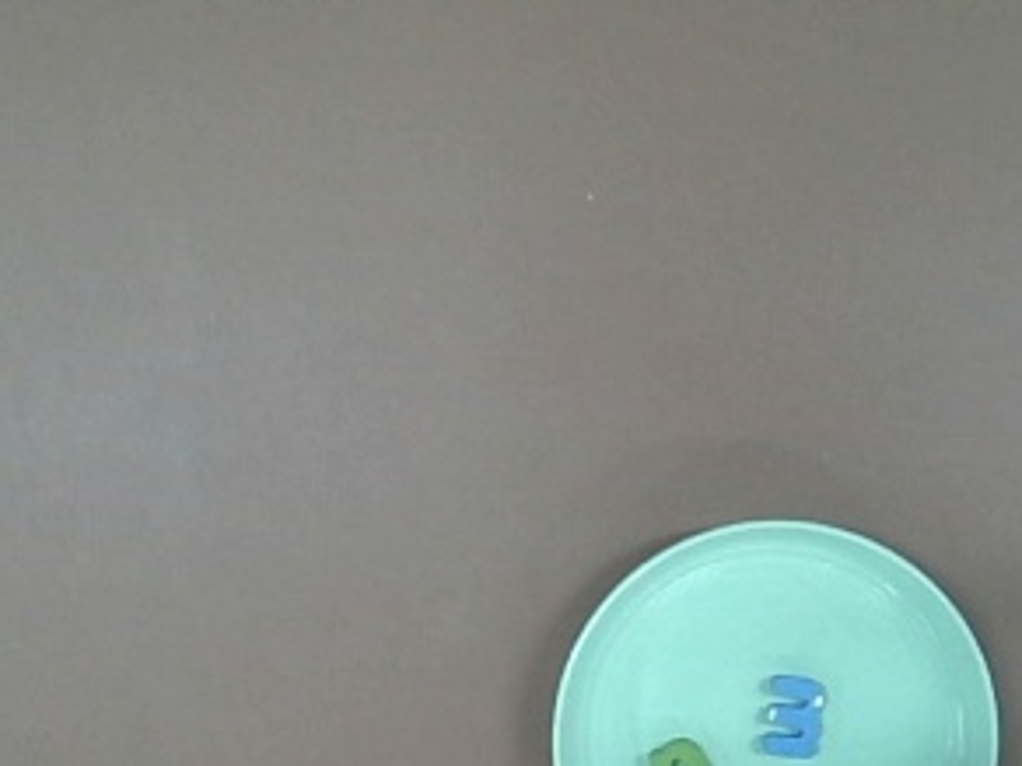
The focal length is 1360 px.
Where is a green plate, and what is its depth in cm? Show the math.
Pixel: (775, 722)
Endpoints: (554, 739), (995, 739)
Span in pixels = 995 - 554 = 441 px
Real span ≈ 19.9 cm
Distance from the camera = focal length · real span / span in pixels = 1360 · 19.9 / 441 = 61.4 cm
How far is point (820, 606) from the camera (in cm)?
62.6
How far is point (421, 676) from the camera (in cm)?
63.7
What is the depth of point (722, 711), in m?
0.631
